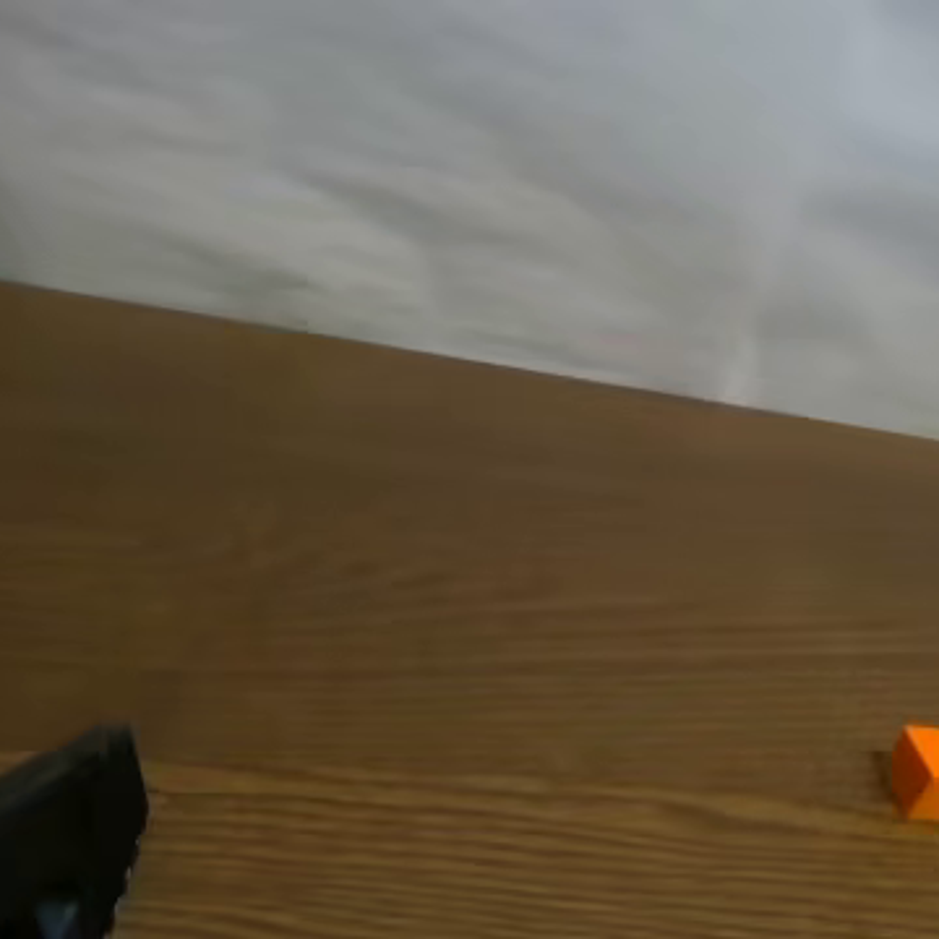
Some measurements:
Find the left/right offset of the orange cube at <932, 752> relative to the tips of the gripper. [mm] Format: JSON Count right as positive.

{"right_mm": 147}

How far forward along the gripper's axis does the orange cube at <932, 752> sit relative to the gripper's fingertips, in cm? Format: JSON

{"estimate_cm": 19.4}

